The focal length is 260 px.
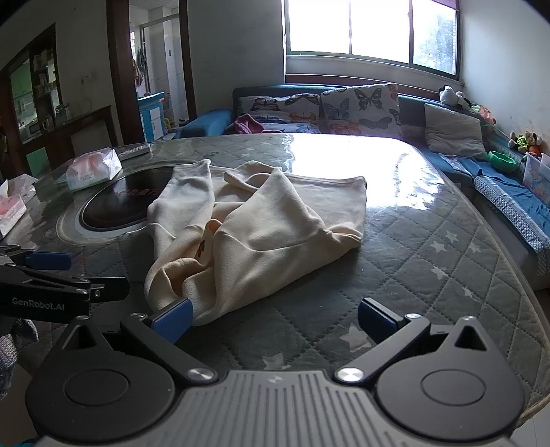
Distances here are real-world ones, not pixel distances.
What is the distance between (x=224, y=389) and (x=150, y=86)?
4541 millimetres

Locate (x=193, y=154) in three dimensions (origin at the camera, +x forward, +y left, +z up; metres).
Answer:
(0.560, 0.194, 0.201)

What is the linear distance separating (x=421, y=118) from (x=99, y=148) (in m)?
3.081

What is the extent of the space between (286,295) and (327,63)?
271.2cm

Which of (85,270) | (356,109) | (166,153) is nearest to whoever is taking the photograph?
(85,270)

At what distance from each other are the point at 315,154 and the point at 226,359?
0.447 meters

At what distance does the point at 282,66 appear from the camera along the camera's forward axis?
1733 millimetres

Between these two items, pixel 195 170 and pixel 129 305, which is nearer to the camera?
pixel 129 305

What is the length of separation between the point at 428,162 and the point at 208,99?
77.33 inches

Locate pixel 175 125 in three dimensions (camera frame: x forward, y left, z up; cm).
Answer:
(385.2, 171.3, 197.3)

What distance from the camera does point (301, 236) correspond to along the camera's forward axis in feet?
0.881

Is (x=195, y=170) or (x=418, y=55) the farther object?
(x=418, y=55)

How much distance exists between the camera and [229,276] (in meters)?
0.206

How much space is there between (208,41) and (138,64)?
2.040 meters

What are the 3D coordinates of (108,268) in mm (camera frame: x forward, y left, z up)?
(271, 208, -35)

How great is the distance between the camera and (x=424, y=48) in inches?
75.23

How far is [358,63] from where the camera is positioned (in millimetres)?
2087

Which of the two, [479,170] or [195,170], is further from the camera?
[479,170]

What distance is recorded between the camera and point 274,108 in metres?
1.715

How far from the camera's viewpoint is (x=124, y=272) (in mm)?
266

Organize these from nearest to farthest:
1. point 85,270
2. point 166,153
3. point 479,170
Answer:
1. point 85,270
2. point 166,153
3. point 479,170

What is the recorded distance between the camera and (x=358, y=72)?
2.147 meters

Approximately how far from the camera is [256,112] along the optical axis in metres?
1.723
